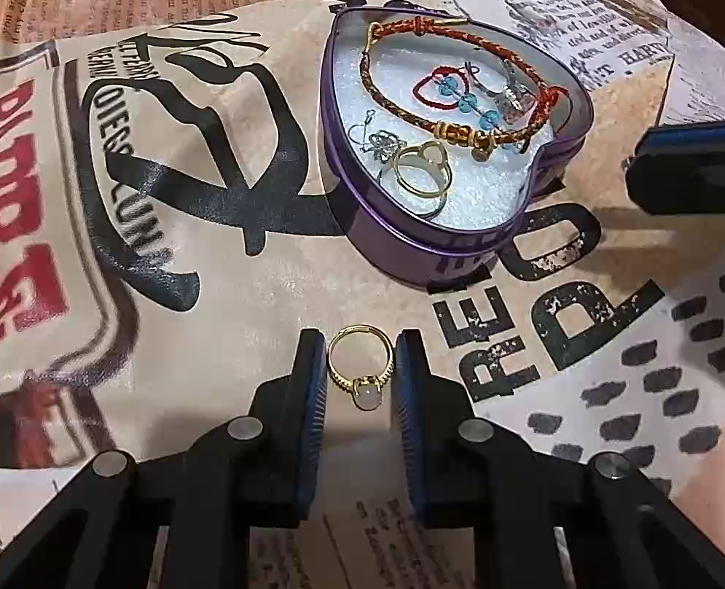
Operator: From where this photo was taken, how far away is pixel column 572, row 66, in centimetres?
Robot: 19.0 cm
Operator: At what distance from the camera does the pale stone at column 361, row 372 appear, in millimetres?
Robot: 126 mm
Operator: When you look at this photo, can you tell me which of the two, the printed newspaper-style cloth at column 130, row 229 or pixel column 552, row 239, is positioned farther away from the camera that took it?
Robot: pixel column 552, row 239
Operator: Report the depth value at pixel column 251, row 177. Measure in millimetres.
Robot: 147 mm
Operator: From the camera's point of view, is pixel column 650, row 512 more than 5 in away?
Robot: no
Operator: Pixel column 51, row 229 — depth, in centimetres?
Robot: 11.6 cm
